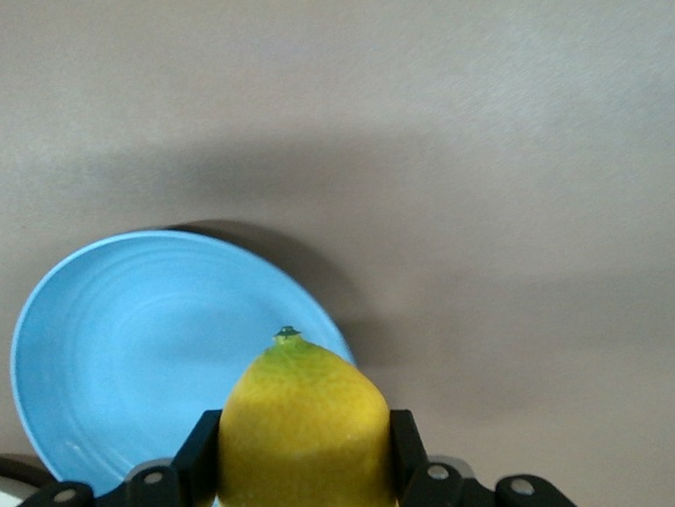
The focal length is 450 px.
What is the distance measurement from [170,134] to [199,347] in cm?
11.6

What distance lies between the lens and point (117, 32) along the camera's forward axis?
0.219 meters

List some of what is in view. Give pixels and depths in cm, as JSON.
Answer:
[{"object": "blue plate", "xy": [140, 344], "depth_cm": 25.5}, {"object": "lemon", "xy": [302, 441], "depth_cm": 12.0}]

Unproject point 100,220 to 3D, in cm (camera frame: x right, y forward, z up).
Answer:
(-13.0, 24.5, 1.8)

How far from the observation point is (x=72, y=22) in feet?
0.722

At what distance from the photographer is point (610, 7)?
0.635 feet

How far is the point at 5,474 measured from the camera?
30.0 cm

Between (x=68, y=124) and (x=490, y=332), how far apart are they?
0.815ft

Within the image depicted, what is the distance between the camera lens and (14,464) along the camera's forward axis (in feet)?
0.977

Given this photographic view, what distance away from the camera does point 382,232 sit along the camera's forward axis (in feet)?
0.755

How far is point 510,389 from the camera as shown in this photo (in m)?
0.245

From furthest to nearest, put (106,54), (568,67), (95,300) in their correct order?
1. (95,300)
2. (106,54)
3. (568,67)

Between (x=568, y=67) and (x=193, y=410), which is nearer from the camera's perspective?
(x=568, y=67)

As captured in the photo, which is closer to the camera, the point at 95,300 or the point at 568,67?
the point at 568,67

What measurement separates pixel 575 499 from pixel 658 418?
2.67 inches

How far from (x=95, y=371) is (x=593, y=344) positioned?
0.280m

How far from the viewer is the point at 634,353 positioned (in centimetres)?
23.2

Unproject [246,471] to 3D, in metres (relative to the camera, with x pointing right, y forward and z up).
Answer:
(-0.025, 0.121, -0.060)
